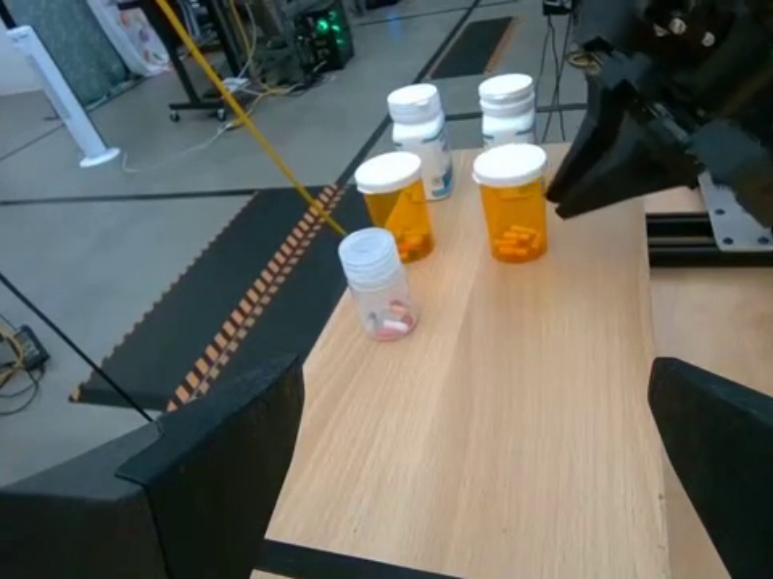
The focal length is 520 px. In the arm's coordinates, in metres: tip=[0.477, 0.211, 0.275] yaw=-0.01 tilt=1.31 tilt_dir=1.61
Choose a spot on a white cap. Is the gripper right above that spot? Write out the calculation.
White cap: pixel (511, 163)
Spot straight below the gripper: below the picture
Error right in the picture ≈ 0.032 m
Error up in the picture ≈ 0.225 m
Picture right, in the arm's axes = (cos(yaw), sin(yaw)) = (cos(-0.01), sin(-0.01)) = (1.000, -0.010)
Picture up, in the arm's axes = (-sin(yaw), cos(yaw)) = (0.010, 1.000)
Move = error right × picture right + error up × picture up = 0.032 × (1.000, -0.010) + 0.225 × (0.010, 1.000) = (0.034, 0.225) m
New position = tip + move = (0.477, 0.211) + (0.034, 0.225) = (0.511, 0.436) m
Distance to move = √(0.034² + 0.225²) = 0.228 m
Lined up (within 0.02 m)? 0.228 ≥ 0.02, so no
